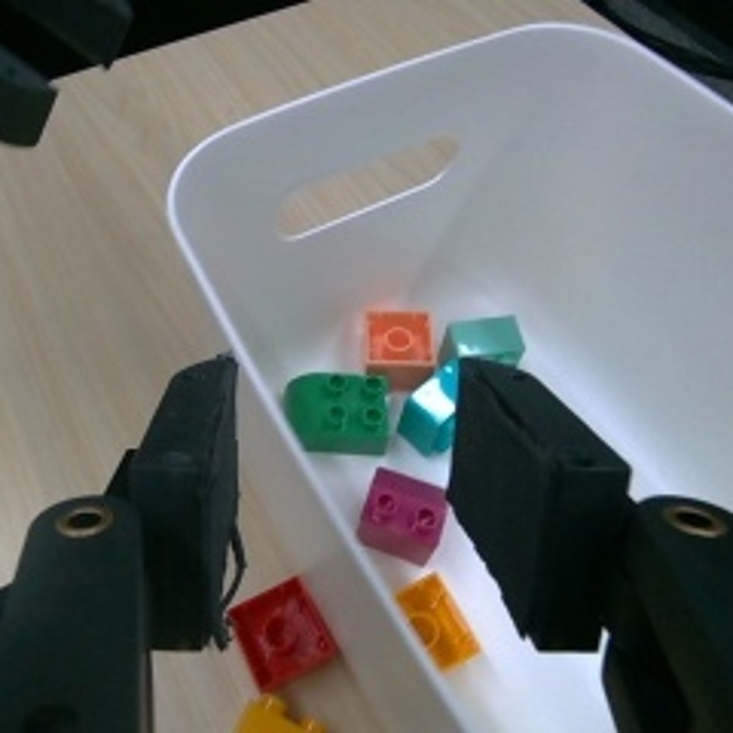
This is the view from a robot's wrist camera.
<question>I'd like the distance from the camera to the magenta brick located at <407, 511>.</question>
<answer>Approximately 10.3 inches.</answer>
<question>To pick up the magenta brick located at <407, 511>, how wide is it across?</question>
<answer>That'd be about 1.2 inches.</answer>
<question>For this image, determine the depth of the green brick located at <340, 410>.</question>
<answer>Maybe 11.5 inches.</answer>
